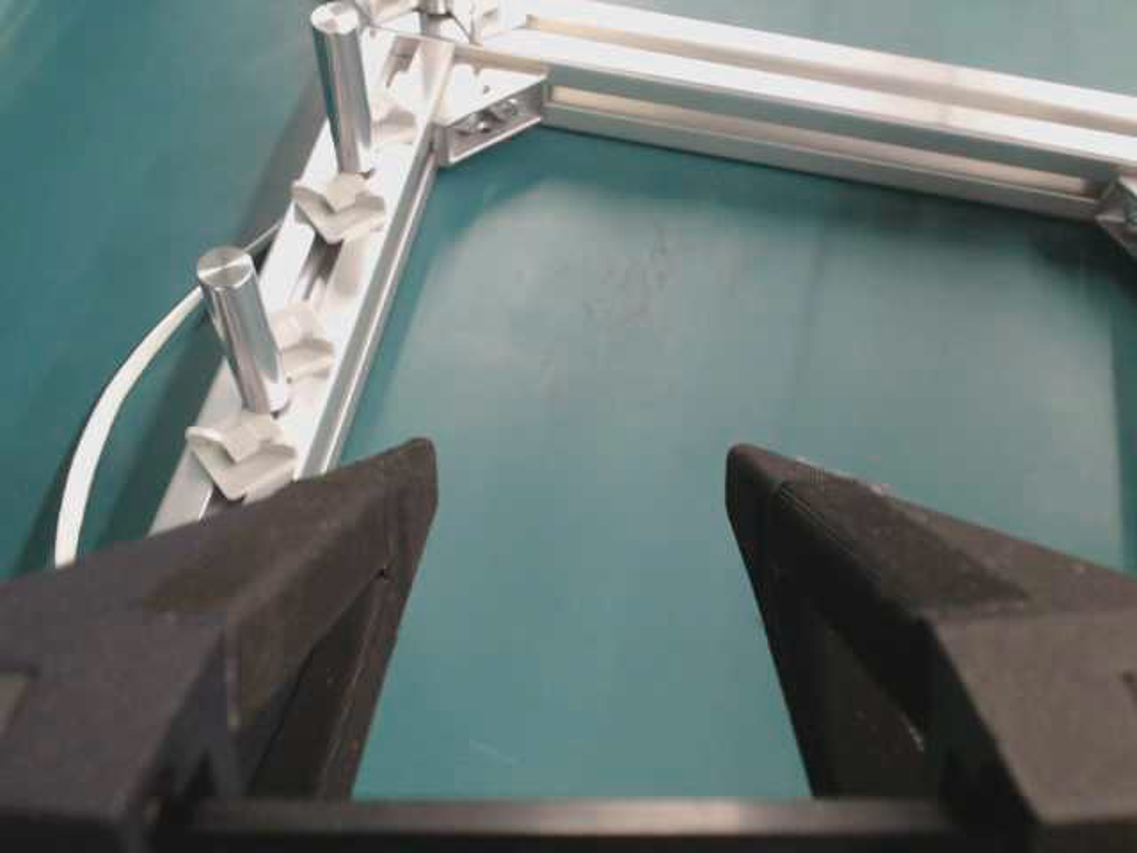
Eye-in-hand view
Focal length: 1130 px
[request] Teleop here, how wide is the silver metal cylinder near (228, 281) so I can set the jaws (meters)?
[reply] My estimate is 0.011 m.
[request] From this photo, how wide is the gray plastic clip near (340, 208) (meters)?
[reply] Maybe 0.020 m.
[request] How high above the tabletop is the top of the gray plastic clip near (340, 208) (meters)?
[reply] It reaches 0.036 m.
